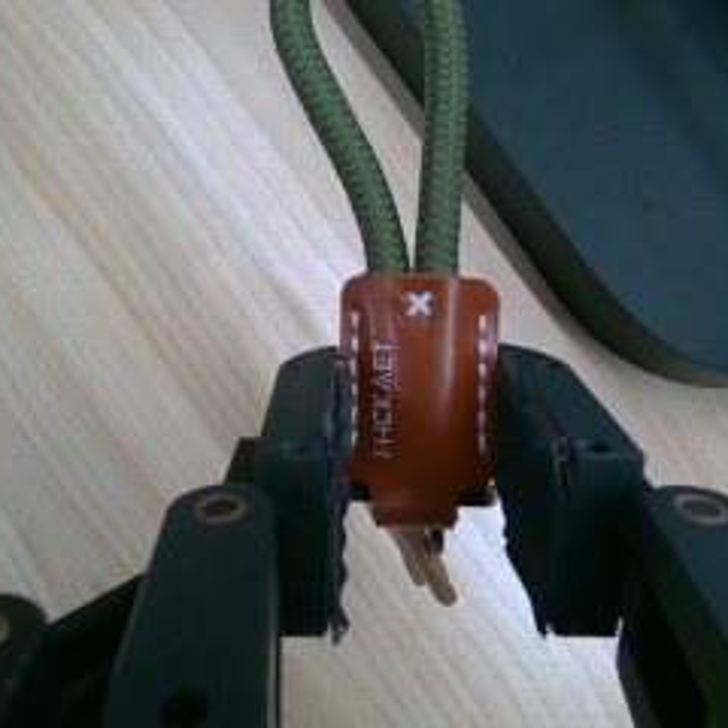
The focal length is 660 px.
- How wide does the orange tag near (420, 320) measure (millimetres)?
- 21 mm.
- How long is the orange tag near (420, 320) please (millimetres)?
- 35 mm.
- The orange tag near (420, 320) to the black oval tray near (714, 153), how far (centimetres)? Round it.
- 22 cm.
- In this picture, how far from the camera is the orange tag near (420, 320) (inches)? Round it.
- 4 in.
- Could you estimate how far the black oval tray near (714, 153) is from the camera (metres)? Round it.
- 0.25 m.
